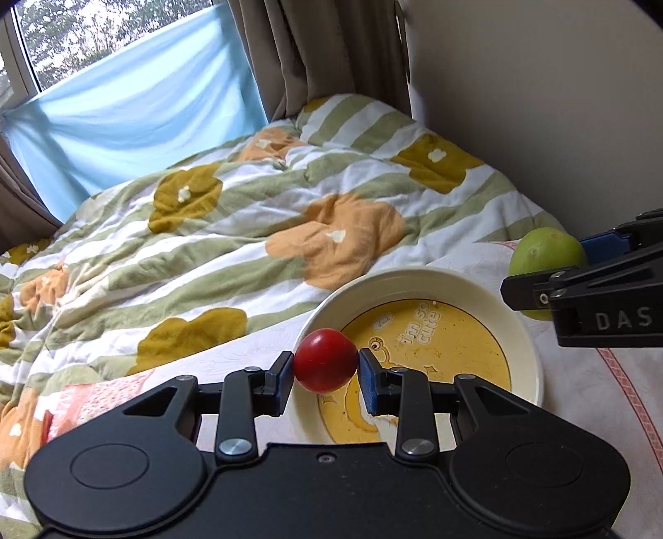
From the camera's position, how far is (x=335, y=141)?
88.6cm

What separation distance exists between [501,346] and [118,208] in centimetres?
108.1

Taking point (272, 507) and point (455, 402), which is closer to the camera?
point (272, 507)

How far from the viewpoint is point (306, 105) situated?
3.180 ft

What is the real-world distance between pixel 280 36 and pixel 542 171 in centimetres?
91.0

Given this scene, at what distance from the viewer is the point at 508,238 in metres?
0.512

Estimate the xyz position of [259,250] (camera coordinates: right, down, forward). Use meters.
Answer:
(-0.135, -0.076, 0.610)

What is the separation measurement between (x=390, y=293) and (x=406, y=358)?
0.204ft

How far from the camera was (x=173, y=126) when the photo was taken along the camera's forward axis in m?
1.069

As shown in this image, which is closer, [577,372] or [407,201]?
[577,372]

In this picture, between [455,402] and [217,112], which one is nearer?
[455,402]

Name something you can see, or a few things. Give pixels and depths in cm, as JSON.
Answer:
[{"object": "small red fruit", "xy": [326, 360], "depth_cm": 13.8}, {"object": "bowl", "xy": [523, 334], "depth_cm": 21.0}]

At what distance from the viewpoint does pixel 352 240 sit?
0.589 metres

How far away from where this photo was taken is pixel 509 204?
0.532 metres

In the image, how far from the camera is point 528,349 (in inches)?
8.00

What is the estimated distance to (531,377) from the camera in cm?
19.0

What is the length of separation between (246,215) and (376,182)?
303 millimetres

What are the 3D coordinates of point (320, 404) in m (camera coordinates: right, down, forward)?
(-0.005, 0.091, 0.232)
